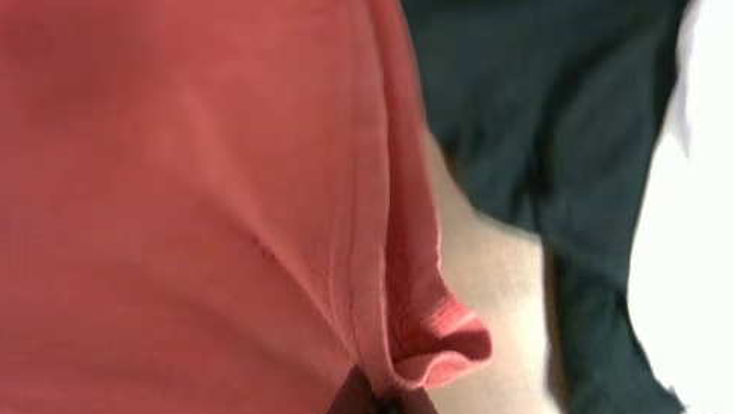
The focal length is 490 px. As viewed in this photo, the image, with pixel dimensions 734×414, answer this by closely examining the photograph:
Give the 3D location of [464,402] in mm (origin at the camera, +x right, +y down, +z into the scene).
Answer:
(75, 149, 372)

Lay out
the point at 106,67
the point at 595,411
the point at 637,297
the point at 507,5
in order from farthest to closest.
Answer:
the point at 595,411 > the point at 637,297 > the point at 507,5 > the point at 106,67

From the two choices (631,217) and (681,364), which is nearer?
(631,217)

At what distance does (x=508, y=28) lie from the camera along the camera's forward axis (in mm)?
303

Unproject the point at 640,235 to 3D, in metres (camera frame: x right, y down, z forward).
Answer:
(0.178, 0.019, 0.313)

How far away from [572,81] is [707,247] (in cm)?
14.1

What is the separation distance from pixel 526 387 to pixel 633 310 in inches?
3.89

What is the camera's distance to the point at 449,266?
1.145 ft

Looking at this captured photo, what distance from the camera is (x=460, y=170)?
33.3 centimetres

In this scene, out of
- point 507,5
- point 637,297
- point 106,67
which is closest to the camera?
point 106,67

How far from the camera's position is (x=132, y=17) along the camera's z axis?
0.273 m

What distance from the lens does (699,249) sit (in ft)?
1.024

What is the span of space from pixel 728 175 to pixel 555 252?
0.372 ft

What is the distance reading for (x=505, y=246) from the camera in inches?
13.62

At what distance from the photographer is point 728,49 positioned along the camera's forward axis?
0.262 meters

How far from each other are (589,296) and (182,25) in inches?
12.02

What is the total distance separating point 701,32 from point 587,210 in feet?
0.384

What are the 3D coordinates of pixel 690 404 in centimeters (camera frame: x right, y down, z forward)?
(23.0, 14.0, 34.0)

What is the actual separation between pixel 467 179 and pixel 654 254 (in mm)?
131

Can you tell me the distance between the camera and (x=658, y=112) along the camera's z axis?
29.8 centimetres

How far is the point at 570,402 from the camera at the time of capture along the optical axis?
35.5 centimetres

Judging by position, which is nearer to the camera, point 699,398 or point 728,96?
point 728,96
